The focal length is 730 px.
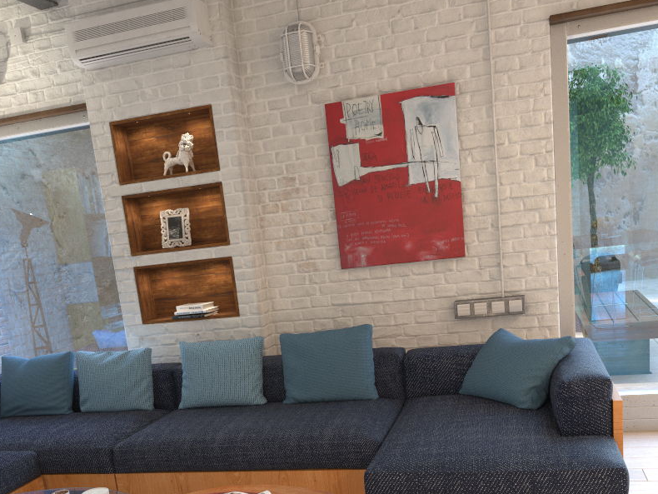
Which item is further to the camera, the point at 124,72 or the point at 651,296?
the point at 124,72

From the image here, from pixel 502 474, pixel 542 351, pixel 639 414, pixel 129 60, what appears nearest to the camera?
pixel 502 474

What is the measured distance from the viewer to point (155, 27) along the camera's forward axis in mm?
4360

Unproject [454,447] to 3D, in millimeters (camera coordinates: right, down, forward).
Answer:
(524, 823, 2932)

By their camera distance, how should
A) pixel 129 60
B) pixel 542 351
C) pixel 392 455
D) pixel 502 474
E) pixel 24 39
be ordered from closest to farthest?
pixel 502 474
pixel 392 455
pixel 542 351
pixel 129 60
pixel 24 39

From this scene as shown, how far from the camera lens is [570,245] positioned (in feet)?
13.9

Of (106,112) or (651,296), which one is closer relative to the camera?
(651,296)

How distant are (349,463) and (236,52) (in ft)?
8.49

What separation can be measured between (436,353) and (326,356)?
0.61m

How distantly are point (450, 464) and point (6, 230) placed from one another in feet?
12.5

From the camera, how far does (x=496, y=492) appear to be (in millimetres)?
2693

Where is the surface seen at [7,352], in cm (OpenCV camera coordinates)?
(-240, 77, 531)

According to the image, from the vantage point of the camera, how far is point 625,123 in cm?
422

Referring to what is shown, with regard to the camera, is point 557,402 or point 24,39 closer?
point 557,402

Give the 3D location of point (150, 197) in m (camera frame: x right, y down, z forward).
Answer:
(-1.16, -0.31, 4.83)

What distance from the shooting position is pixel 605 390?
299 centimetres

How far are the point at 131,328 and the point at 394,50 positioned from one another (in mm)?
2328

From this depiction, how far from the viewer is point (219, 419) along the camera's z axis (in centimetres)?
381

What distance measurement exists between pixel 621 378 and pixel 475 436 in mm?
1631

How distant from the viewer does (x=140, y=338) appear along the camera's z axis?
4723 mm

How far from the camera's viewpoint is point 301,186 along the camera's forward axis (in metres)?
4.59

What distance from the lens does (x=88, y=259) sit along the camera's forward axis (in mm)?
5088

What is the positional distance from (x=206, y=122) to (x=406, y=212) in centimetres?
136
